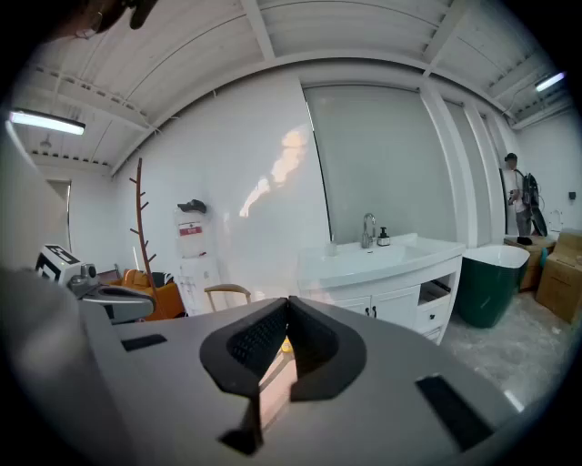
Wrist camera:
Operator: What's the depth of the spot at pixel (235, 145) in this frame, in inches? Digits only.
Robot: 44.5
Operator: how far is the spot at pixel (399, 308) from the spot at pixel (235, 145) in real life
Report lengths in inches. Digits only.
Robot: 69.1
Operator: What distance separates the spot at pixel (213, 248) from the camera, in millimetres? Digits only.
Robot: 1212
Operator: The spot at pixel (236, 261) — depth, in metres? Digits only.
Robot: 1.183
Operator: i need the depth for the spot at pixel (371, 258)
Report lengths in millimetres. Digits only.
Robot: 779
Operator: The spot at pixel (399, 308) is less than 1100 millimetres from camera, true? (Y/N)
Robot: Y
